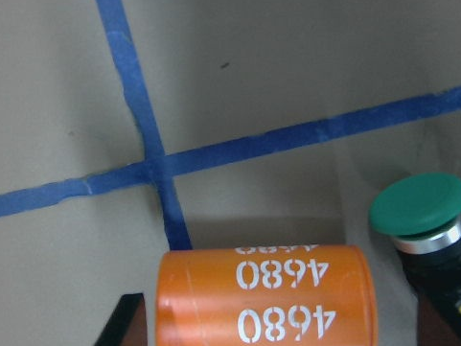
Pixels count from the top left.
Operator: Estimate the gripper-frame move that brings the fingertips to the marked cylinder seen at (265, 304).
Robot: 0.4 cm left; 0.0 cm down; 0.1 cm back.
